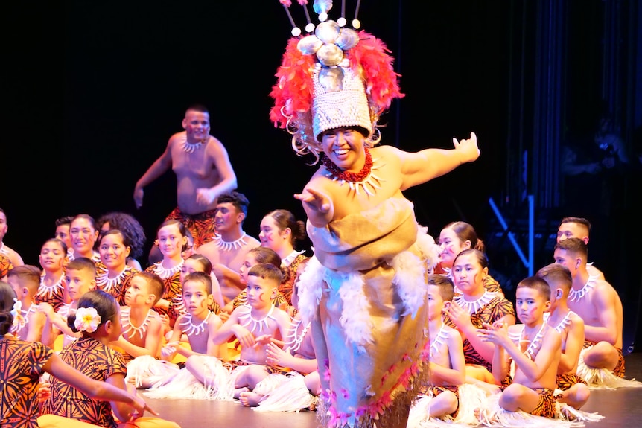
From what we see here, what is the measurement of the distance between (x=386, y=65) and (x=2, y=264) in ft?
18.6

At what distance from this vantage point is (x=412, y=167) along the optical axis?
5.50m

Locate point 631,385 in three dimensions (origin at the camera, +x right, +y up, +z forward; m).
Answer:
(1.66, -0.92, 9.14)

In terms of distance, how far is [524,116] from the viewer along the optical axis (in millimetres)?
13000

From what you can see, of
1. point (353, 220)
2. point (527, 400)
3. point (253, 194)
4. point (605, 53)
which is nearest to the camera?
point (353, 220)

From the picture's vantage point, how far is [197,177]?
12.9 m

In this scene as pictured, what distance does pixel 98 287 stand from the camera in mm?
10056

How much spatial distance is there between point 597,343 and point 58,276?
334cm

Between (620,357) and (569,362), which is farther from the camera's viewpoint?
(620,357)

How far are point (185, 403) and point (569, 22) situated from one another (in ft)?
17.8

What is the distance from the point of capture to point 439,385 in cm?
746

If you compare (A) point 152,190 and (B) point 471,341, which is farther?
(A) point 152,190

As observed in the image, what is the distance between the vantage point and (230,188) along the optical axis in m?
12.2

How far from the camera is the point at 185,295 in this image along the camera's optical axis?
8.98 meters

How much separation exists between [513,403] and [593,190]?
17.7 ft

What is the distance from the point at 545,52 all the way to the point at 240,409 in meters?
5.60

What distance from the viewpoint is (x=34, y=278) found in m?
9.29

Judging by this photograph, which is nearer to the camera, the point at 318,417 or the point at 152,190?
the point at 318,417

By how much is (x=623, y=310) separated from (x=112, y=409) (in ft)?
23.3

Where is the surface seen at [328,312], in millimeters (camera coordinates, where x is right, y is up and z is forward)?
(24, -307, 5277)

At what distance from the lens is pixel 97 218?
46.9ft

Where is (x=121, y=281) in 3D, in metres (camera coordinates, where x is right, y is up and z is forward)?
(-1.18, -0.40, 10.07)

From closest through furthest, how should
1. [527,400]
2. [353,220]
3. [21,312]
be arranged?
[353,220] → [527,400] → [21,312]
